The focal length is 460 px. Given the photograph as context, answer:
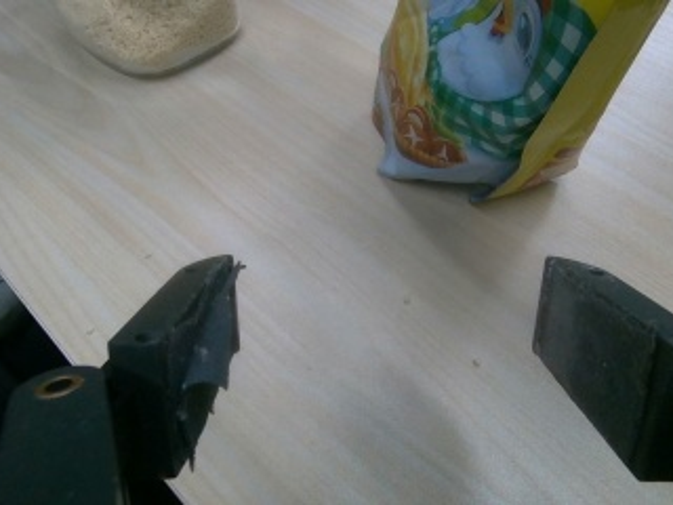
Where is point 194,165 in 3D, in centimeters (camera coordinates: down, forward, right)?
(-3.6, 18.8, -5.8)

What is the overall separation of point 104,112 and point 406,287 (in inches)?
6.07

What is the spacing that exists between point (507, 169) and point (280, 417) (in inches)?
4.12

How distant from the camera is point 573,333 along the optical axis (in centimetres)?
8.9

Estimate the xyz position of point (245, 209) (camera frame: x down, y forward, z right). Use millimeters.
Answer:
(-16, 175, -35)

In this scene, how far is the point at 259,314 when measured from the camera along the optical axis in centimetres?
15.2

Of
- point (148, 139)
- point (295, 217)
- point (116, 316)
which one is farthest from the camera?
point (148, 139)

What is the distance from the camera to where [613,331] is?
0.077m

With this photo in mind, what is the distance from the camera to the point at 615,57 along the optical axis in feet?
0.333

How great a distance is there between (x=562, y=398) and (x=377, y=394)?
0.187 ft

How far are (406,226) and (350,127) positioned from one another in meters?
0.058

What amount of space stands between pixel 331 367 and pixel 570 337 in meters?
0.074

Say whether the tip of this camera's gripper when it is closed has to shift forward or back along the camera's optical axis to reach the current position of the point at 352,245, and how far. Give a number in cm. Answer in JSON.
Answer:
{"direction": "forward", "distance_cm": 5.6}

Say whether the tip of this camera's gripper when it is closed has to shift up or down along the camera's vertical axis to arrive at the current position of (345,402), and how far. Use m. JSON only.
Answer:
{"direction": "down", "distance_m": 0.038}

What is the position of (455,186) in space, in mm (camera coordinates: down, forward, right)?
(-27, 185, 48)

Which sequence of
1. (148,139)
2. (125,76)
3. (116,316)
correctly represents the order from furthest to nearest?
(125,76) → (148,139) → (116,316)

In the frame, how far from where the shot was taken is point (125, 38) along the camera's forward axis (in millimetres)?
207

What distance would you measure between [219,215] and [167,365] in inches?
4.78

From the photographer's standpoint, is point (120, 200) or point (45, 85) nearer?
point (120, 200)

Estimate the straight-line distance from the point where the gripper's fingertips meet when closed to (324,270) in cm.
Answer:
5.1

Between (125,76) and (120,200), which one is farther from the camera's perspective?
(125,76)

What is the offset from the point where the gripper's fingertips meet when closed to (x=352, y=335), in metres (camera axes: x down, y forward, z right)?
(0.020, 0.036, -0.006)

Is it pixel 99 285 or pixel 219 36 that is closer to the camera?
pixel 99 285

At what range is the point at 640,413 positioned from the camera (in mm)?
71

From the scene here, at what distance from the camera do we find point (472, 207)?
0.589 feet

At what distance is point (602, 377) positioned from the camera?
0.080m

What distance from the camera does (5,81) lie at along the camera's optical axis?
0.702ft
